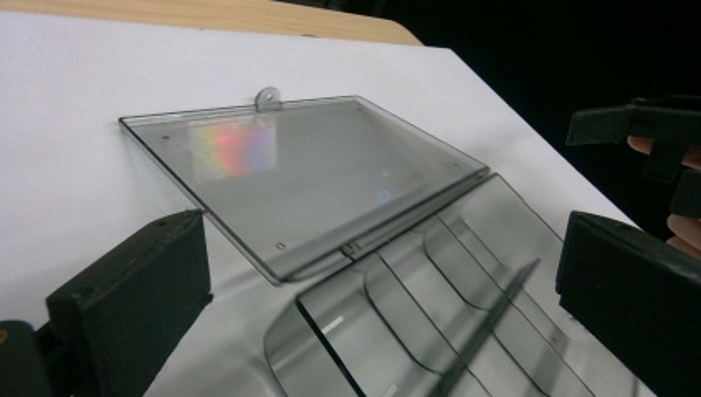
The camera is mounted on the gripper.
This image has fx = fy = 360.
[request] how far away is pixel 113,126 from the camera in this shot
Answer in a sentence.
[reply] The depth is 173 mm.
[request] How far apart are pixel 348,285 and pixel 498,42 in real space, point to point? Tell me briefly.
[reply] Somewhere around 1061 mm.
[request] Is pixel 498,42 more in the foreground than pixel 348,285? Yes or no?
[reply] no
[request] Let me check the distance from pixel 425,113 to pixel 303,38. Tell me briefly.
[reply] ~136 mm
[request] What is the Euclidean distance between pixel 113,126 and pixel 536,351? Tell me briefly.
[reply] About 266 mm apart.
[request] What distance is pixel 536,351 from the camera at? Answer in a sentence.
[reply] The depth is 217 mm.
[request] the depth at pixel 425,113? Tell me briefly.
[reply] Roughly 355 mm.
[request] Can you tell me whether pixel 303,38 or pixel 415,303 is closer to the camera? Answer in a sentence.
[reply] Pixel 415,303 is nearer.
